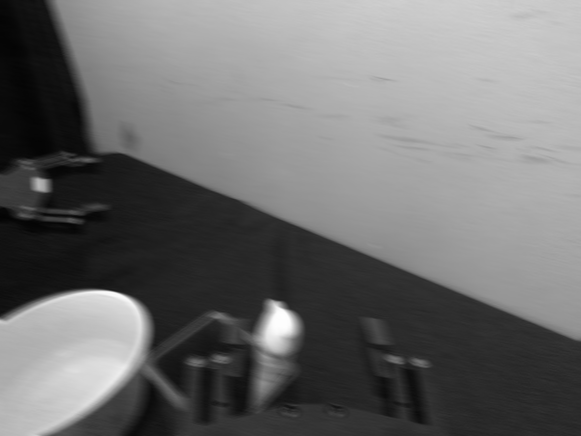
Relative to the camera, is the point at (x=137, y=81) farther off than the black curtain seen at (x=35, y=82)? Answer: no
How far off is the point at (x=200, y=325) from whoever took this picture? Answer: about 202mm
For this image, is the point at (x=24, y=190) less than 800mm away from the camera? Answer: yes
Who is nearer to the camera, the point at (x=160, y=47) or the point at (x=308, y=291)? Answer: the point at (x=308, y=291)
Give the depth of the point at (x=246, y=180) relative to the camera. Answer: about 589mm
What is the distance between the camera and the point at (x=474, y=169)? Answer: about 350mm
